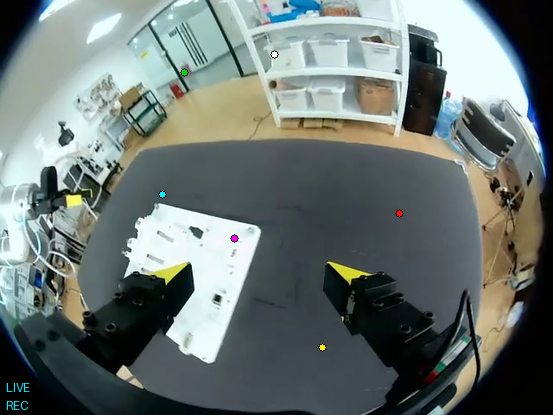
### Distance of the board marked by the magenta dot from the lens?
310 mm

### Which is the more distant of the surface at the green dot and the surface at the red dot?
the surface at the green dot

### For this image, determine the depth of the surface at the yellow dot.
188 mm

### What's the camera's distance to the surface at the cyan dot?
451 mm

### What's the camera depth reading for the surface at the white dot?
959 mm

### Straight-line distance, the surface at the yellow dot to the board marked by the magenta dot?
232 mm

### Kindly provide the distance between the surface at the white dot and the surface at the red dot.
1273 mm

